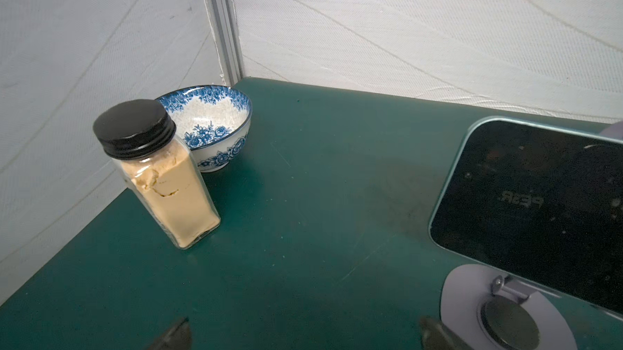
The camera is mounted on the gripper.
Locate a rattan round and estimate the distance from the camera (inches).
This image doesn't seem to have a rattan round in it.

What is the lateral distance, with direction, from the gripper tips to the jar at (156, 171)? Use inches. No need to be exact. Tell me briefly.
It's 4 in to the left.

